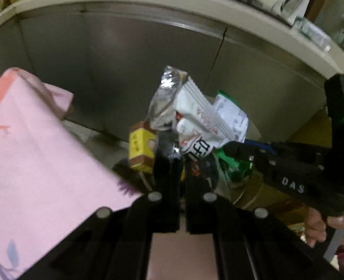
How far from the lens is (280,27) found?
0.726 ft

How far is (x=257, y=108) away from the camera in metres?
0.425

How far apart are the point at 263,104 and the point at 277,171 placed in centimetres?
36.7

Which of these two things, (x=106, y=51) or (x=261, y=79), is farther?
(x=106, y=51)

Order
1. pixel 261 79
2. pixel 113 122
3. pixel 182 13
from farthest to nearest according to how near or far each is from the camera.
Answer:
pixel 113 122 > pixel 261 79 > pixel 182 13

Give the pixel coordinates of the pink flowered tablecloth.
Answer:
(19,161)

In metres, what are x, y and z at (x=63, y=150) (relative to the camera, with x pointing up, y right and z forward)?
(-0.015, -0.131, 0.165)

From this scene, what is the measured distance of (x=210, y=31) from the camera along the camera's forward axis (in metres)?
0.286

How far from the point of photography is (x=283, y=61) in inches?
11.17

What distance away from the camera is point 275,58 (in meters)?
0.286

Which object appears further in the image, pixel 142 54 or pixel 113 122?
pixel 113 122

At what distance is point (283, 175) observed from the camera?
105 millimetres

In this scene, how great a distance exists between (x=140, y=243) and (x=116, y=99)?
56.7 centimetres

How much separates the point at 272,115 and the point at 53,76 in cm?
83.0

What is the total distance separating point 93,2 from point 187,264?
0.530 metres

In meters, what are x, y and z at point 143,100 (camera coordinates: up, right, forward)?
(0.128, -0.095, 0.524)

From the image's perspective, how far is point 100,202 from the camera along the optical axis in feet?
0.493

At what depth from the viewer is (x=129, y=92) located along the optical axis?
1.663 ft
